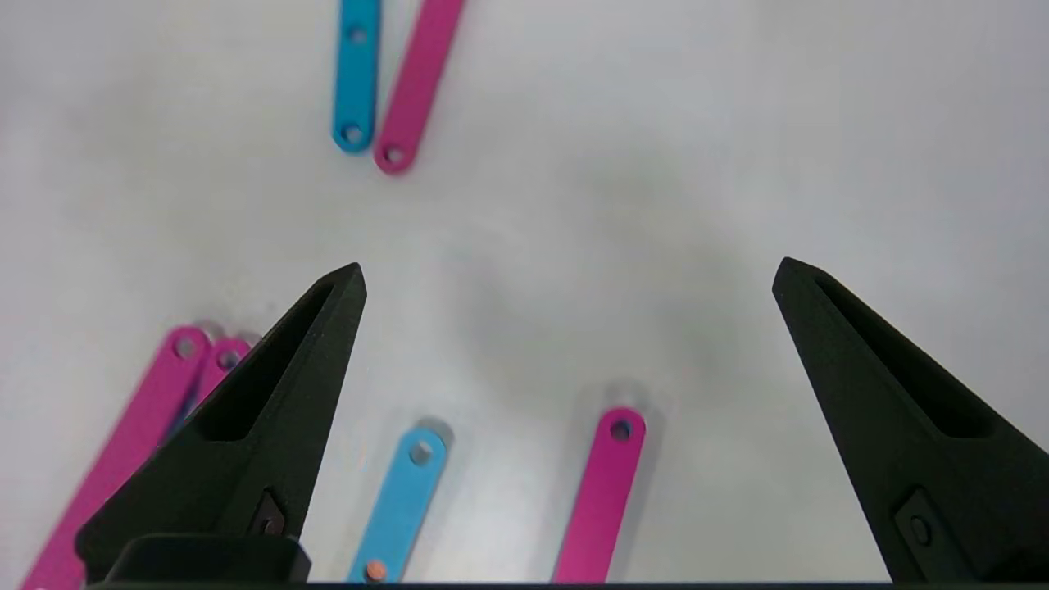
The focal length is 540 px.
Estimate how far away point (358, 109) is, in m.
0.244
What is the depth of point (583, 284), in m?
0.239
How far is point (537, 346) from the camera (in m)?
0.235
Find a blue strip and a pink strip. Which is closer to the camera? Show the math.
Blue strip: pixel (351, 68), depth ≈ 24.8 cm
Pink strip: pixel (606, 484), depth ≈ 21.5 cm
Depths: 21.5 < 24.8
Closer: pink strip
